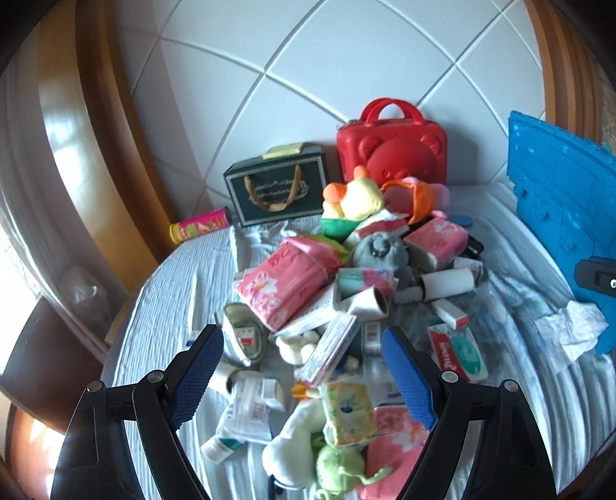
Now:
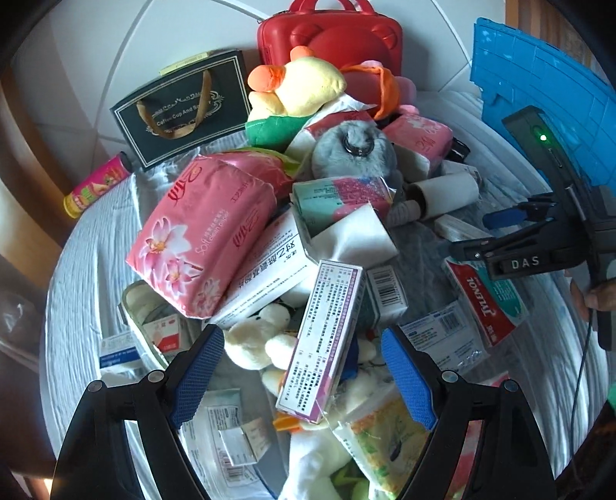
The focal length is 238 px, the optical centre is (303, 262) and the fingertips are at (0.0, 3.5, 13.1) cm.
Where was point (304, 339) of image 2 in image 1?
[320, 345]
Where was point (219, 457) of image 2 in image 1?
[252, 405]
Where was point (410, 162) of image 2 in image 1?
[424, 259]
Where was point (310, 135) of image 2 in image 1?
[357, 236]
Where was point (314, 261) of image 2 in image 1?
[337, 311]
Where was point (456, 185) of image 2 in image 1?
[452, 278]
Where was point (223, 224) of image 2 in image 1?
[296, 284]
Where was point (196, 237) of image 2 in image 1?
[281, 287]
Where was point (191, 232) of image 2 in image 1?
[278, 283]
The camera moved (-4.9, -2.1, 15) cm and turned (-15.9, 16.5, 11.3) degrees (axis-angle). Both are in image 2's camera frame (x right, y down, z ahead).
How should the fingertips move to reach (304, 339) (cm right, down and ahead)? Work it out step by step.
In image 1: (320, 345)
Lens distortion: too large to triangulate
Estimated depth: about 13.3 cm
Right of the camera: about 0.1 cm
Down from the camera: about 4.5 cm
From the fingertips = (right, down, depth) - fingertips = (0.1, 4.5, 13.3) - (0.0, 3.5, 13.1) = (0.1, 1.0, 0.2) cm
If I closed now, would that point be between the fingertips? maybe
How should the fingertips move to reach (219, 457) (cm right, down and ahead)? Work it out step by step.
In image 1: (252, 405)
Lens distortion: too large to triangulate
Estimated depth: about 12.1 cm
Right of the camera: about -6.2 cm
Down from the camera: about 14.3 cm
From the fingertips = (right, down, depth) - fingertips = (-6.2, 14.3, 12.1) - (0.0, 3.5, 13.1) = (-6.2, 10.8, -1.0) cm
If I closed now, would that point be between the fingertips? no
